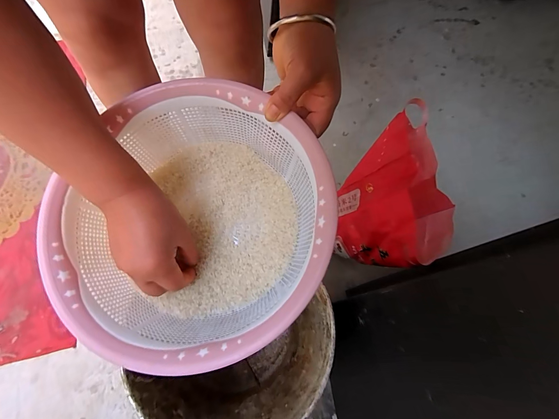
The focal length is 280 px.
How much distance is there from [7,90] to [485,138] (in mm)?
1356

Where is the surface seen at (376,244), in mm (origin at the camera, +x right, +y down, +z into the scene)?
(188, 68, 539)

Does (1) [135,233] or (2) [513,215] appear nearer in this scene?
(1) [135,233]

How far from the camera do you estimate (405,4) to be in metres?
1.363

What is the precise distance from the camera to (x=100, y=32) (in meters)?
0.426

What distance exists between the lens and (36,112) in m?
0.221

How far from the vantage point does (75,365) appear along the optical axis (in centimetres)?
67.7

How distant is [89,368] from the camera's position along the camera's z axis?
67.4cm

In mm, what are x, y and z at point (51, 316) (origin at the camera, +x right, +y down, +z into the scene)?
(-596, 282, 727)

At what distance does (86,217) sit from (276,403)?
412 millimetres

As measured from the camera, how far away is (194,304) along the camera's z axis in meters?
0.326

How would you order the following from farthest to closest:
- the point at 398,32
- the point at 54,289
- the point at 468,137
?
the point at 398,32 > the point at 468,137 > the point at 54,289

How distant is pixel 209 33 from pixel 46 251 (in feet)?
1.326

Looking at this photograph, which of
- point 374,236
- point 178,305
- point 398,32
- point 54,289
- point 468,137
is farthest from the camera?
point 398,32

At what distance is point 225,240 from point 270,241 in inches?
2.30

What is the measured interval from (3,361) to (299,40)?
98.4 centimetres

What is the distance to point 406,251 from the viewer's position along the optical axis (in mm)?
432

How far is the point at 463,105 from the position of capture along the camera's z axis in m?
1.125

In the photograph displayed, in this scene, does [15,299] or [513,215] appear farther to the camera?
[513,215]

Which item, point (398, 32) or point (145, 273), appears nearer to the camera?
point (145, 273)

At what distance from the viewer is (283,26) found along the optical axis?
0.878ft

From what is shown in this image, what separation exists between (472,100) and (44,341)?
65.01 inches

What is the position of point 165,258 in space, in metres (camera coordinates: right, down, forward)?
(-0.111, 0.048, 0.272)
